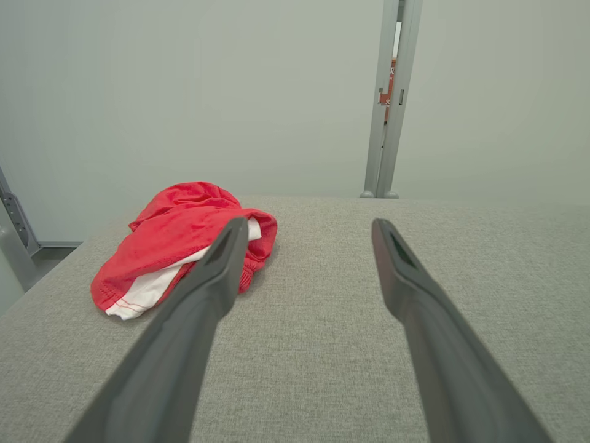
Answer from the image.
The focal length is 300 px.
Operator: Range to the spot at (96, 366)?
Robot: Somewhere near 231mm.
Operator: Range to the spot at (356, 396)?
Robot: Somewhere near 208mm.
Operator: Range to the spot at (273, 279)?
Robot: Somewhere near 303mm.
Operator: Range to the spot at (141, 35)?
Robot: Somewhere near 628mm.
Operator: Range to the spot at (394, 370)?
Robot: Somewhere near 222mm.
